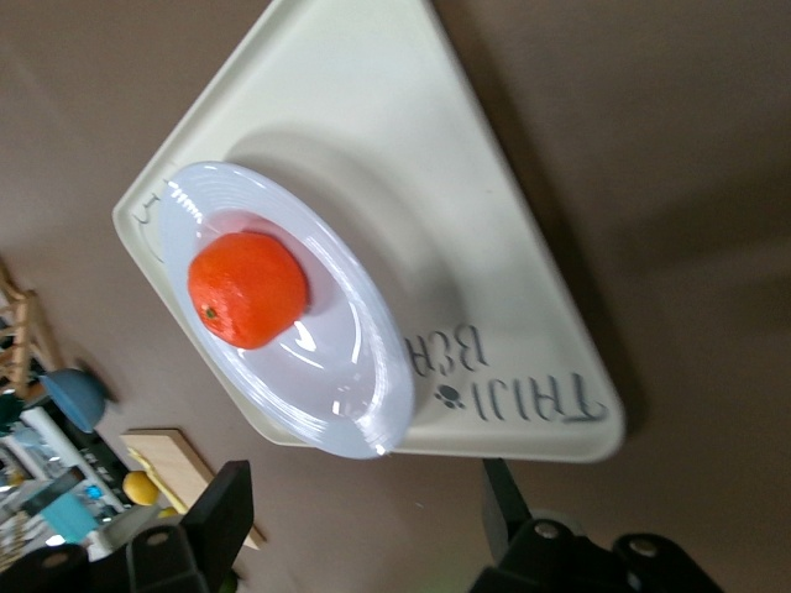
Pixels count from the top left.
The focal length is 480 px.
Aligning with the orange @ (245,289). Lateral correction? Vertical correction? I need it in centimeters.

left by 7.7; up by 5.1

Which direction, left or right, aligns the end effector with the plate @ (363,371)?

left

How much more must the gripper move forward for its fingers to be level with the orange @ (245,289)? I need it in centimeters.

12.1

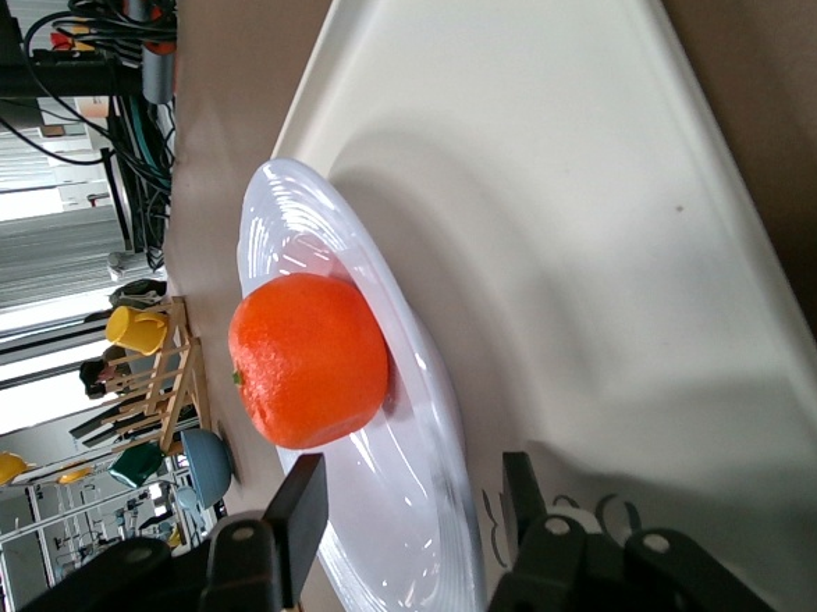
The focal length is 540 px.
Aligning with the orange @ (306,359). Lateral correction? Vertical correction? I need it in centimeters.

left by 4.2; up by 2.5

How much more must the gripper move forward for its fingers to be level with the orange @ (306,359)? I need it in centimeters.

4.3

